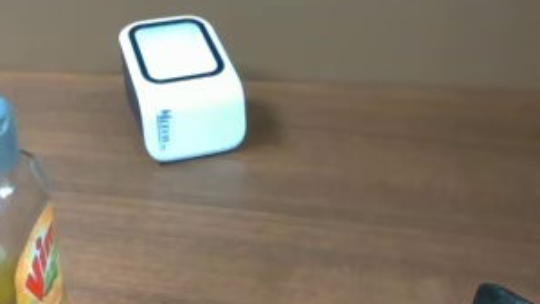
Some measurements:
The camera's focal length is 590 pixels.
Let me know the depth of the point at (96, 27). Round it. Don't use digits.

Sixty-two centimetres.

Give me the range from the camera to the point at (296, 204). Round it. Don't use digits.

Forty-five centimetres.

Is the point at (508, 148) less than 40 centimetres out from the lens? (yes/no)

No.

Could you figure out which of the point at (441, 241) and the point at (495, 295) is farther away?

The point at (441, 241).

Check which of the point at (101, 178) and the point at (33, 202) is farther from the camera.

The point at (101, 178).

